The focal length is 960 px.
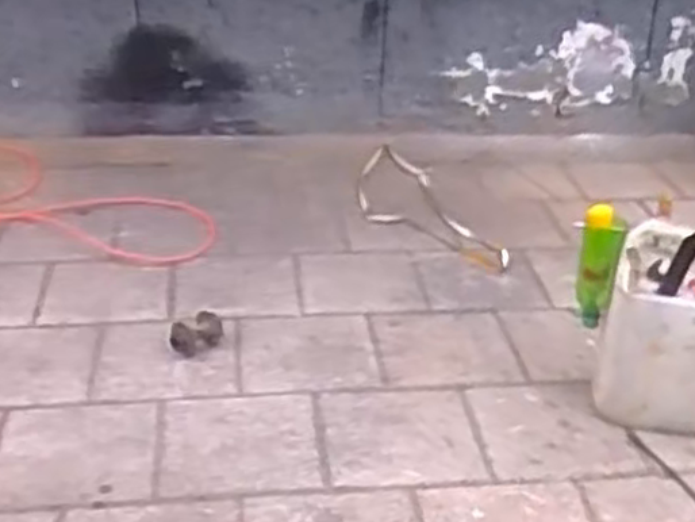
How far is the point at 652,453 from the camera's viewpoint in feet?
4.756

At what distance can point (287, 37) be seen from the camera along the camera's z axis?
227.4cm

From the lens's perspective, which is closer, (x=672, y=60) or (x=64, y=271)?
(x=64, y=271)

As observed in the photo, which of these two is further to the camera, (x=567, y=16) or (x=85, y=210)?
(x=567, y=16)

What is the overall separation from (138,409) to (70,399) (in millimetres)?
107

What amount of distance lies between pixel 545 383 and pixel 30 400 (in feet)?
2.718

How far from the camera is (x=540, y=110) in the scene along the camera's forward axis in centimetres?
243.6

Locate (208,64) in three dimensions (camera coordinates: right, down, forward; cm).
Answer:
(-33.0, -46.8, 228.7)

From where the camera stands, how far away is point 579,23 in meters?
2.274

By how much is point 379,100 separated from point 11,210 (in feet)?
3.011

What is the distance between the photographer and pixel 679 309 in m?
1.350

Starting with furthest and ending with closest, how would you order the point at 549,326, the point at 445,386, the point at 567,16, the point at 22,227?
the point at 567,16 → the point at 22,227 → the point at 549,326 → the point at 445,386

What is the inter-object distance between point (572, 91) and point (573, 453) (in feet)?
4.119

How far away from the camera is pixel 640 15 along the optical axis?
233.6cm

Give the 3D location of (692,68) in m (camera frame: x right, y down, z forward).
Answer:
(0.867, -0.483, 2.414)

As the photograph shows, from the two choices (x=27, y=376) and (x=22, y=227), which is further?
(x=22, y=227)

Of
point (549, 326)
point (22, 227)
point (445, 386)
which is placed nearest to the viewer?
point (445, 386)

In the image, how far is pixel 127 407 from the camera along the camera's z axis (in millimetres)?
1514

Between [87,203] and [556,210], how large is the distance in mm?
1055

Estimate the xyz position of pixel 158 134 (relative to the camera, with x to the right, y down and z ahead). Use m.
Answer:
(-0.457, -0.306, 2.323)

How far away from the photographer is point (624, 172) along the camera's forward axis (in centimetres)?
221.8

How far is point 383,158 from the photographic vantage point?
7.473ft

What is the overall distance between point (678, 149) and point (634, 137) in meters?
0.109
